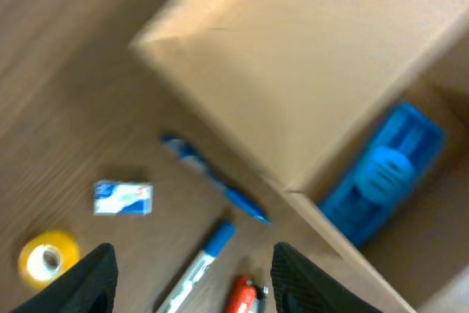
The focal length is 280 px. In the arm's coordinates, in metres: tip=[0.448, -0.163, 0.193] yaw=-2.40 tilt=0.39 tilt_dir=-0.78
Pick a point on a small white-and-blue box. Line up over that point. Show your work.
Small white-and-blue box: at (122, 198)
Spot straight below the gripper: (200, 176)
Offset right in the image: about -0.077 m
Offset up in the image: about -0.020 m
Image right, in the arm's axes = (cos(yaw), sin(yaw)) = (cos(-2.40), sin(-2.40)) = (-0.737, -0.675)
Image up, in the arm's axes = (-sin(yaw), cos(yaw)) = (0.675, -0.737)
Move = offset right * image right + offset up * image up = -0.077 * (-0.737, -0.675) + (-0.020) * (0.675, -0.737) = (0.043, 0.067) m
Target = tip + move = (0.448, -0.163) + (0.043, 0.067) = (0.491, -0.096) m
Distance to move = sqrt(0.043^2 + 0.067^2) = 0.080 m
Lined up to begin with (within 0.02 m)? 0.080 >= 0.02, so no
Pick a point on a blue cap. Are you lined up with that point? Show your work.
Blue cap: at (221, 237)
Spot straight below the gripper: (200, 176)
Offset right in the image: about 0.023 m
Offset up in the image: about -0.061 m
Image right, in the arm's axes = (cos(yaw), sin(yaw)) = (cos(-2.40), sin(-2.40)) = (-0.737, -0.675)
Image up, in the arm's axes = (-sin(yaw), cos(yaw)) = (0.675, -0.737)
Move = offset right * image right + offset up * image up = 0.023 * (-0.737, -0.675) + (-0.061) * (0.675, -0.737) = (-0.058, 0.029) m
Target = tip + move = (0.448, -0.163) + (-0.058, 0.029) = (0.390, -0.134) m
Distance to move = sqrt((-0.058)^2 + 0.029^2) = 0.065 m
Lined up (within 0.02 m)? 0.065 >= 0.02, so no
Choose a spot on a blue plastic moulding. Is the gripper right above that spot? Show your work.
Blue plastic moulding: at (381, 178)
Spot straight below the gripper: (200, 176)
Offset right in the image: about 0.174 m
Offset up in the image: about 0.003 m
Image right, in the arm's axes = (cos(yaw), sin(yaw)) = (cos(-2.40), sin(-2.40)) = (-0.737, -0.675)
Image up, in the arm's axes = (-sin(yaw), cos(yaw)) = (0.675, -0.737)
Move = offset right * image right + offset up * image up = 0.174 * (-0.737, -0.675) + 0.003 * (0.675, -0.737) = (-0.126, -0.120) m
Target = tip + move = (0.448, -0.163) + (-0.126, -0.120) = (0.322, -0.283) m
Distance to move = sqrt((-0.126)^2 + (-0.120)^2) = 0.174 m
Lined up (within 0.02 m)? 0.174 >= 0.02, so no
